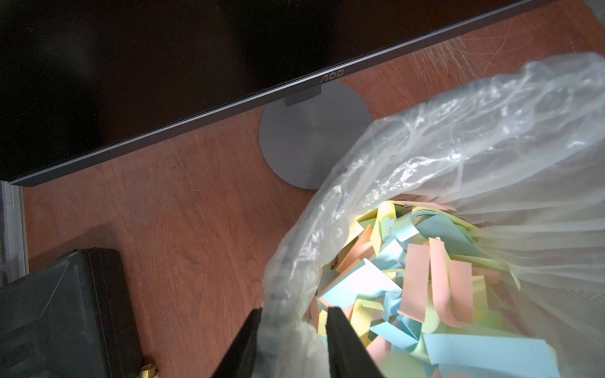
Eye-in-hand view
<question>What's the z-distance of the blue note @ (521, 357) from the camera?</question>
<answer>Its depth is about 14.7 centimeters.</answer>
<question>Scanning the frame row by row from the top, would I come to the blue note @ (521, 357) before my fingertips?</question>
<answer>No.</answer>
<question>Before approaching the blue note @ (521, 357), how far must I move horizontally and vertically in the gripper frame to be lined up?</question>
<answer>The sideways and vertical offset from the gripper's axis to the blue note @ (521, 357) is 15.6 centimeters right and 7.6 centimeters down.</answer>
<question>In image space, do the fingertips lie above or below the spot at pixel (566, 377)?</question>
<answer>The fingertips appear above the spot at pixel (566, 377) in the picture.</answer>
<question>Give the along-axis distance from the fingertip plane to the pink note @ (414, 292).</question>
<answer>5.6 centimeters from the fingertips.</answer>
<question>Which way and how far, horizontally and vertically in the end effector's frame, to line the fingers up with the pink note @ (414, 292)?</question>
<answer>It's 9.4 centimeters right and 5.8 centimeters down in the gripper's frame.</answer>
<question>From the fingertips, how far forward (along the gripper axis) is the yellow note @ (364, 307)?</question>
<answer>About 5.8 centimeters.</answer>
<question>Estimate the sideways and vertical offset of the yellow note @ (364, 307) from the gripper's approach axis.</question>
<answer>Shift 5.6 centimeters right and 7.9 centimeters down.</answer>
